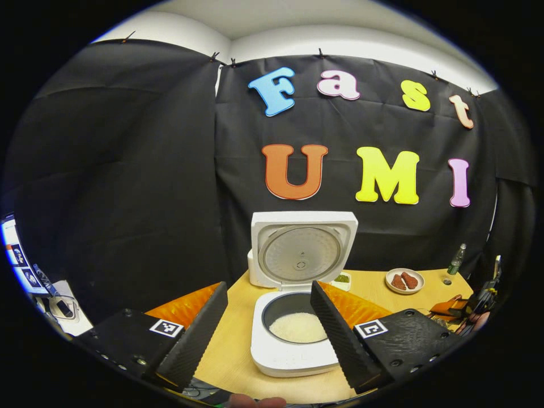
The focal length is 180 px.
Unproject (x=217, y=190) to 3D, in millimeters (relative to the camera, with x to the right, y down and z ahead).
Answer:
(-299, -83, 955)

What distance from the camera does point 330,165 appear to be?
32.06 inches

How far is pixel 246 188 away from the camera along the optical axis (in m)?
0.926

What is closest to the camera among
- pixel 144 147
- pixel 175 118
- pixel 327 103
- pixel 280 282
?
pixel 280 282

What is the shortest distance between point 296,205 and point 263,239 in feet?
1.742

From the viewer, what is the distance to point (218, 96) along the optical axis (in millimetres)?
864

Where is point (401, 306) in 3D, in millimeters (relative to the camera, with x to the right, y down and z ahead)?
(459, 416, 415)

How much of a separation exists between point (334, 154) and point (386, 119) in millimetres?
372

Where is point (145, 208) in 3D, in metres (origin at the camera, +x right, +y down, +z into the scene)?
(-0.514, 0.018, 0.607)

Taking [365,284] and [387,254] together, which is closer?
[365,284]

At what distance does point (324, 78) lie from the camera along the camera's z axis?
717 millimetres

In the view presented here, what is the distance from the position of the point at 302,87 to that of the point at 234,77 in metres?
0.431

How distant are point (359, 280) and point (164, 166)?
3.255 ft

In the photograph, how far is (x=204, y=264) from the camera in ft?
2.836

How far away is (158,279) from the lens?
63.9cm

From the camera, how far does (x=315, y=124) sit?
2.609ft

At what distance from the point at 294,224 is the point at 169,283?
28.84 inches

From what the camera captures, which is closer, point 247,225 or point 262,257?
point 262,257

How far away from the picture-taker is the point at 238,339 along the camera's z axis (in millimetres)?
361

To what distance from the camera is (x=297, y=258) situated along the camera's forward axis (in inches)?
16.06

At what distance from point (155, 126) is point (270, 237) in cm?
70.6

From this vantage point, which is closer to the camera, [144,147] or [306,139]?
[144,147]

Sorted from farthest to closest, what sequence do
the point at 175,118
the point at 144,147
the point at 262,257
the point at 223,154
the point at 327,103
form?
the point at 223,154, the point at 327,103, the point at 175,118, the point at 144,147, the point at 262,257
